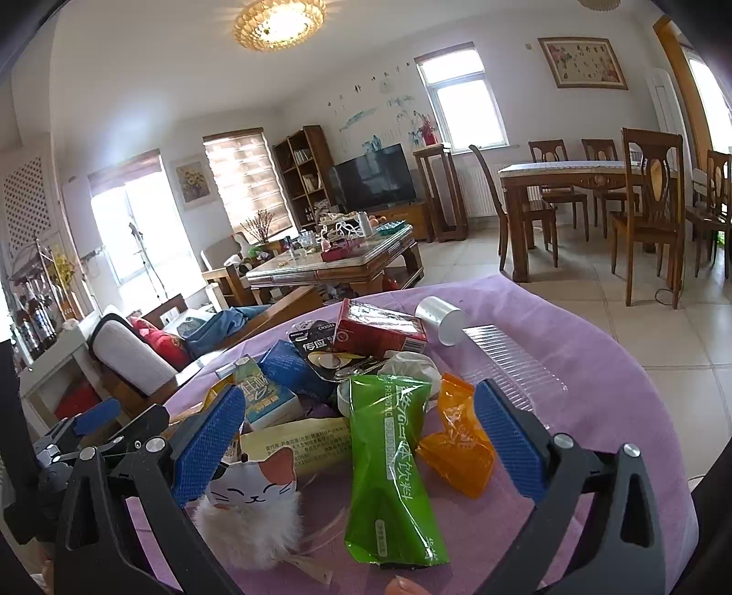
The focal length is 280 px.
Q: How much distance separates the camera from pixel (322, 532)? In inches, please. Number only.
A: 5.4
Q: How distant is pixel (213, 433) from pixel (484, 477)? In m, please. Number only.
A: 0.146
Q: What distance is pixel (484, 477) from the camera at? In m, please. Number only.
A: 0.132
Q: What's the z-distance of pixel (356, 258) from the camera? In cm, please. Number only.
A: 182.7
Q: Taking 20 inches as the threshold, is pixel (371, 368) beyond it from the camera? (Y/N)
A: N
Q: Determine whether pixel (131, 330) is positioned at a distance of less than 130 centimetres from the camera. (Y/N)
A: Y
